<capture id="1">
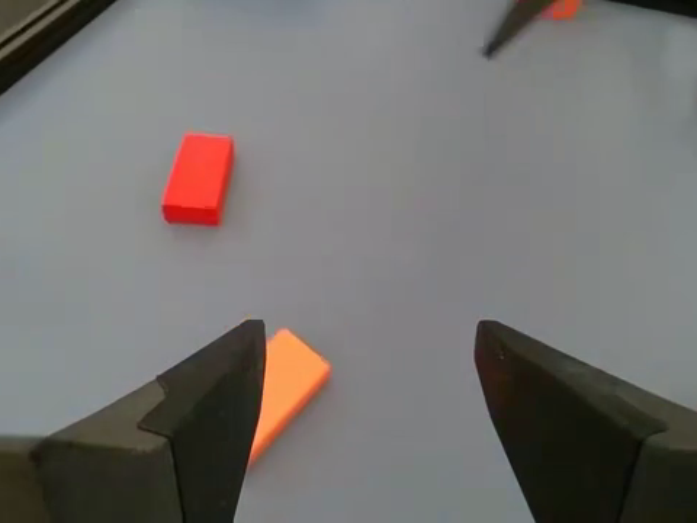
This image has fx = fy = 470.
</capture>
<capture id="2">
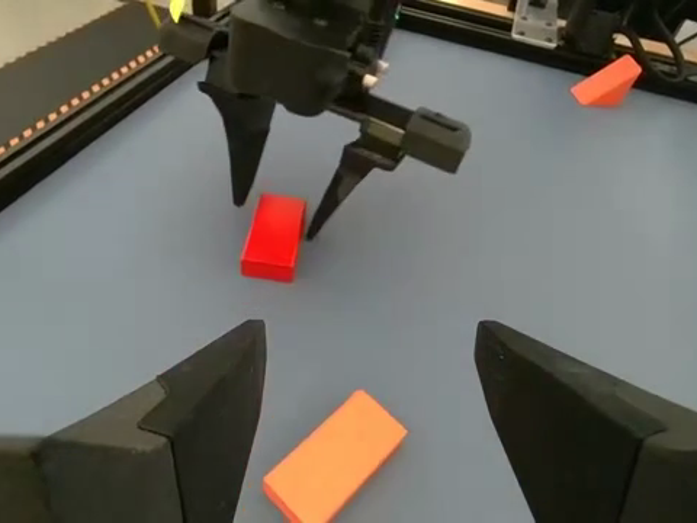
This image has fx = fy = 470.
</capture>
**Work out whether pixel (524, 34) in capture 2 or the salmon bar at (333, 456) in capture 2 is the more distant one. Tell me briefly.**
Pixel (524, 34) in capture 2, it's more distant.

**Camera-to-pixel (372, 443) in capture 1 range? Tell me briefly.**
It's 20.3 cm away.

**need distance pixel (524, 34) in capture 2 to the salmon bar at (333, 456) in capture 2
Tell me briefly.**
Around 53.0 cm, point to point.

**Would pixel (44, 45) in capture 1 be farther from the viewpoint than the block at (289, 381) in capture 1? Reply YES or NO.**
YES

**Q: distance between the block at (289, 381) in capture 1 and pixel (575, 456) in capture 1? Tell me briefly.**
I'd say 14.3 cm.

